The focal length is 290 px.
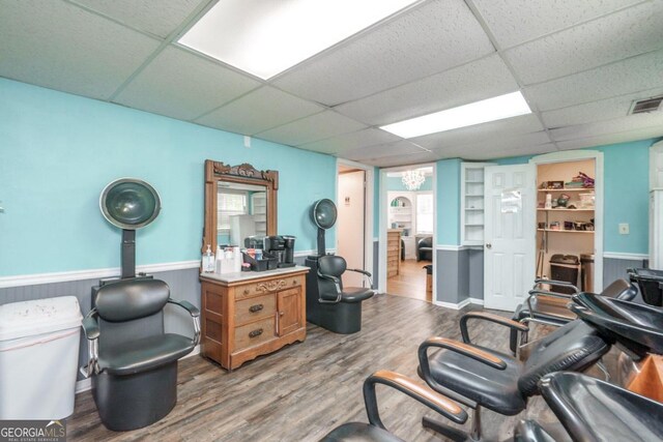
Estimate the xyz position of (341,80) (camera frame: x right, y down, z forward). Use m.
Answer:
(0.07, -0.98, 2.04)

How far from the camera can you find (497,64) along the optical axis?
1.84 meters

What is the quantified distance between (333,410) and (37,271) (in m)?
2.37

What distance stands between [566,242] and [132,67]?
263 inches

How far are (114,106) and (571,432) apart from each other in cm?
335

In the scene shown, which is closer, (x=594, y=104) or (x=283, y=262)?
(x=594, y=104)

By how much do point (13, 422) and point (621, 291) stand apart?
4024mm

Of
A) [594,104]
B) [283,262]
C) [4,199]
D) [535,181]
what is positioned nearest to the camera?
[4,199]

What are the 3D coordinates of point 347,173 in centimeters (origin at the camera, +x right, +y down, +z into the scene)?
(29, -87, 538)

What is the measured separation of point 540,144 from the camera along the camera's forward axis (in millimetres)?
3709

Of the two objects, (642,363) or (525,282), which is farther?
(525,282)

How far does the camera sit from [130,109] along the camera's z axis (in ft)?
8.40

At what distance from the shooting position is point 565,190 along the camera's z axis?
16.9 ft

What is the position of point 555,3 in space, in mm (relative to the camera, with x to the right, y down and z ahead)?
(1008, -978, 1320)

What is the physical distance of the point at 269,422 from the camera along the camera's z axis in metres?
1.97

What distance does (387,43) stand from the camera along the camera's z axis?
1.62 metres

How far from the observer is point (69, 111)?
2.28 meters

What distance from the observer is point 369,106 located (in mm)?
2490

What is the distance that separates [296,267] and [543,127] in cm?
301

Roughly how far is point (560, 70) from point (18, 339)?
372 centimetres

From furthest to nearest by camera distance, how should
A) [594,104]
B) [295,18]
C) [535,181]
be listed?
[535,181] → [594,104] → [295,18]

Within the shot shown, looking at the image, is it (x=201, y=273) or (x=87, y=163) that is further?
(x=201, y=273)

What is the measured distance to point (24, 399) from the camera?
1760 mm
